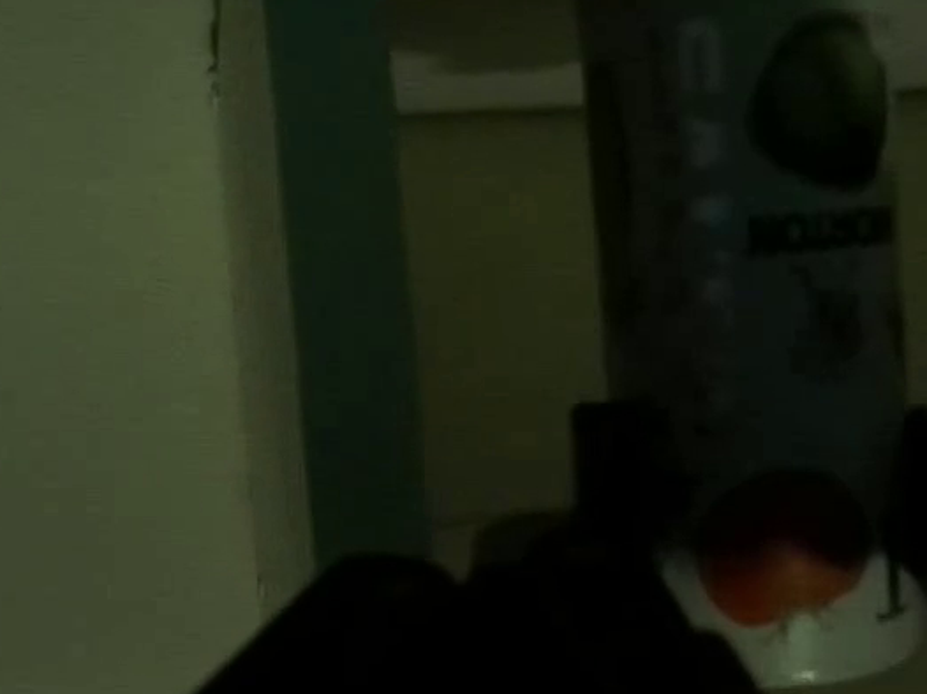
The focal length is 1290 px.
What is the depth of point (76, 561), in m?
0.524
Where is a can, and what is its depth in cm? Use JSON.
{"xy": [737, 34], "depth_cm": 15.1}
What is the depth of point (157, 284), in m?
0.522
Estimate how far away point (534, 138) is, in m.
0.539
